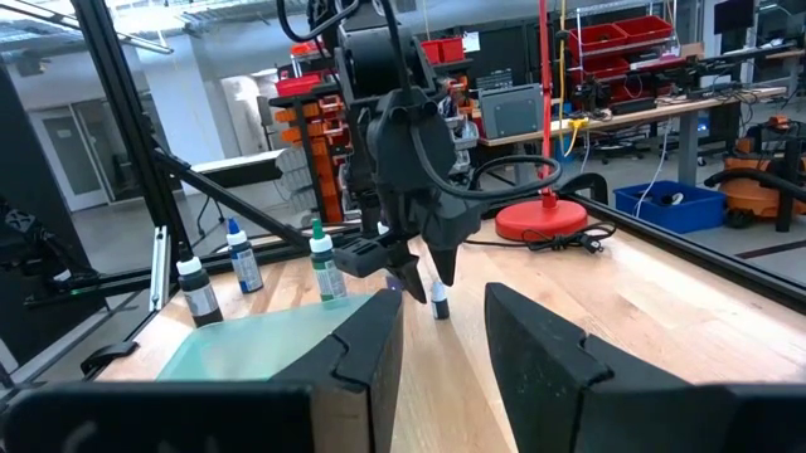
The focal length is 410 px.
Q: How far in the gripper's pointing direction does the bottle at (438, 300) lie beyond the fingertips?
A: 0.304 m.
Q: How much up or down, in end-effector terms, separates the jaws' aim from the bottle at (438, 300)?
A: Down 0.180 m.
